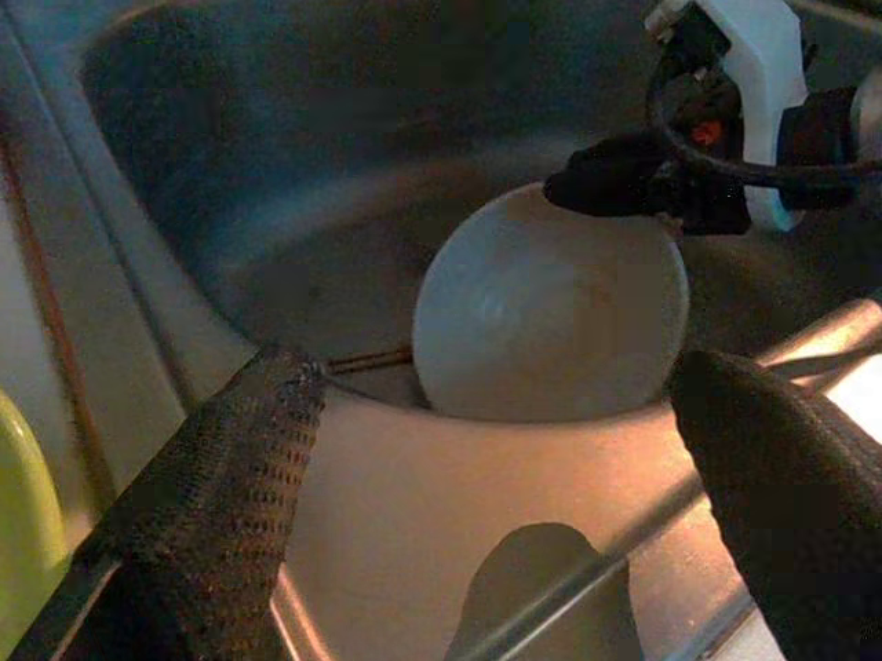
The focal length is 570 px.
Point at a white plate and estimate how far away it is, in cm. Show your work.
Position in the image: (550, 302)
Opposite edges: (416, 302), (688, 302)
Apparent size = 688 − 416 = 272 px
Physical size ≈ 15.7 cm
Distance = focal length × physical size ÷ apparent size = 570 × 15.7 ÷ 272 = 32.9 cm
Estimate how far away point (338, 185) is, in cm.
46.1
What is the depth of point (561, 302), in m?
0.324
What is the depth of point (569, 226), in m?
0.324
